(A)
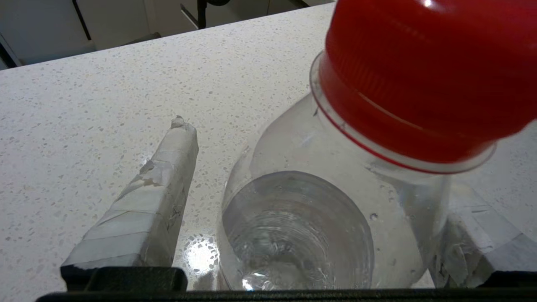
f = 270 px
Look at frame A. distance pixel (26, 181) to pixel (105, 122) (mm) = 69
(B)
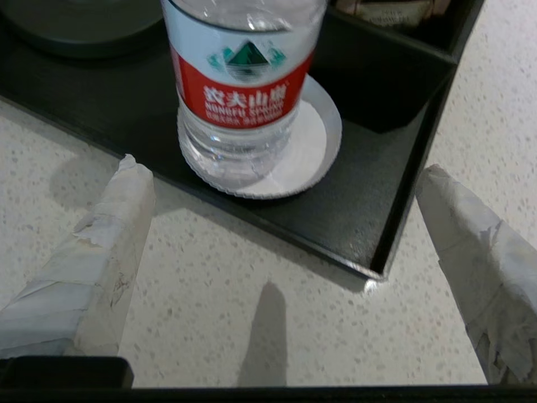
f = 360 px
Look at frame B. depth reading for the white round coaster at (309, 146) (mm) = 202
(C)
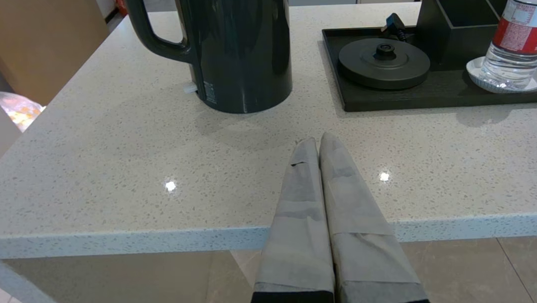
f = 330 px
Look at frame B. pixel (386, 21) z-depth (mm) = 219
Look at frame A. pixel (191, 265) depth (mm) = 176
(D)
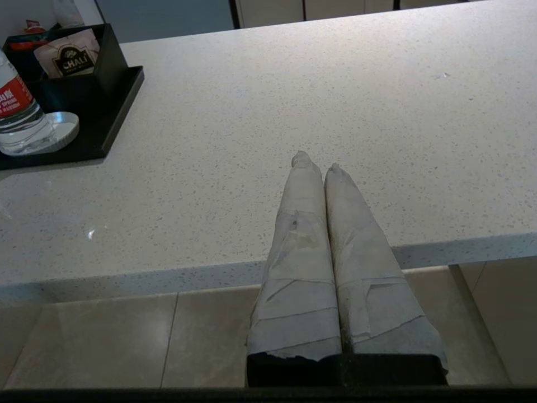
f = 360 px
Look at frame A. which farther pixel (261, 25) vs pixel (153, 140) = pixel (261, 25)
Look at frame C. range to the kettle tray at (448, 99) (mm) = 428
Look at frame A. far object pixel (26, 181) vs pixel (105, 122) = pixel (105, 122)
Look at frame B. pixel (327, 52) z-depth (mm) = 212
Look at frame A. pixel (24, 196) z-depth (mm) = 184
